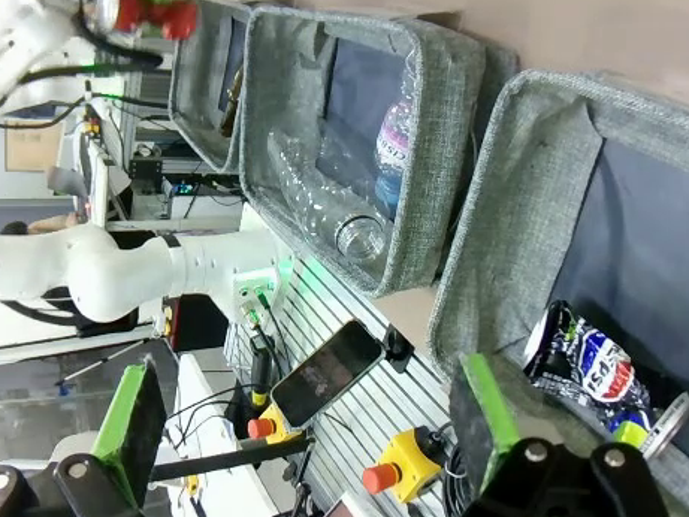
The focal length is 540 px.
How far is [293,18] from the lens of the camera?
0.565 m

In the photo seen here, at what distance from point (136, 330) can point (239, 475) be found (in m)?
2.593

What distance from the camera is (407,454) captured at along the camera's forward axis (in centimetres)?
68.6

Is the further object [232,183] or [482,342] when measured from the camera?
[232,183]

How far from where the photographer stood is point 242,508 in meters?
1.007

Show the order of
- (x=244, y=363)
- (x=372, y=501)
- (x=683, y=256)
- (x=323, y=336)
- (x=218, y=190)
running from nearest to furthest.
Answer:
(x=683, y=256) < (x=372, y=501) < (x=323, y=336) < (x=244, y=363) < (x=218, y=190)

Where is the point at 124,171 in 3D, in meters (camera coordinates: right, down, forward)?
(-1.035, -0.410, 2.395)

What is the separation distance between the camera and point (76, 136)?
8.592 feet

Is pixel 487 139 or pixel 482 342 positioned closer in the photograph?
pixel 487 139

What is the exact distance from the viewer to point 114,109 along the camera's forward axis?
2.088 metres

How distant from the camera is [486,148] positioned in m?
0.339

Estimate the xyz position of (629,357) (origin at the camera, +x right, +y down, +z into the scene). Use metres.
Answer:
(0.199, 0.070, 0.339)

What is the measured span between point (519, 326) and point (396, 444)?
0.347m

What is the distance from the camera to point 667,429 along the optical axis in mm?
269

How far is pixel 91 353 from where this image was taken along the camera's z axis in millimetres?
3428

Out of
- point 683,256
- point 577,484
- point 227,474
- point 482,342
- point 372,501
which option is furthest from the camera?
point 227,474

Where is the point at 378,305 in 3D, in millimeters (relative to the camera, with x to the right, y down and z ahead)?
(37, 50, 579)

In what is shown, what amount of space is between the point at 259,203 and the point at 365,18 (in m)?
0.269

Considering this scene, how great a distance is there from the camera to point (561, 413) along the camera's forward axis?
0.372 meters

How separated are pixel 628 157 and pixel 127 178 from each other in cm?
242.5

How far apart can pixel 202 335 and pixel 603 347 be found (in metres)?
2.324

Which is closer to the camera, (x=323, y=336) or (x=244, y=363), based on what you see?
(x=323, y=336)

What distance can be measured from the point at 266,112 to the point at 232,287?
18.89 inches
